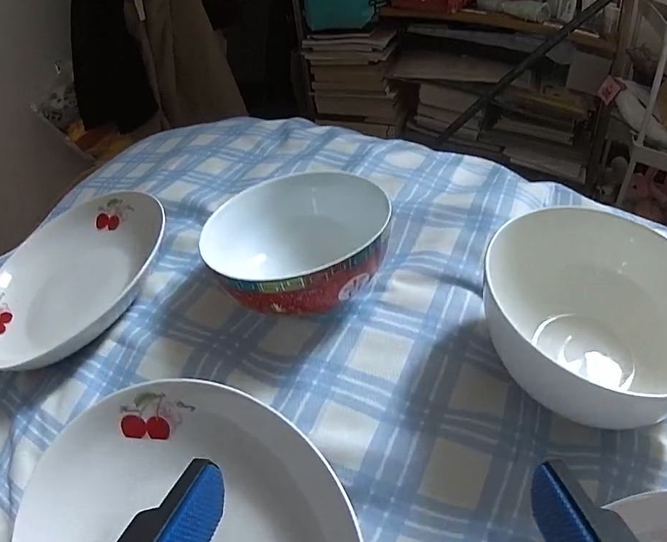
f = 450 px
Question: Give me the range from the camera to pixel column 332, row 90. Answer in inches.
Answer: 38.3 in

Question: What's the range from the camera to pixel column 642, row 147? Answer in inches.
Answer: 23.7 in

Question: How far off is pixel column 526, row 528 from whoever took this picture? Answer in inches.
Answer: 6.2 in

Question: Who is nearer to the camera, pixel column 248, row 409 or pixel column 192, row 272?
Answer: Pixel column 248, row 409

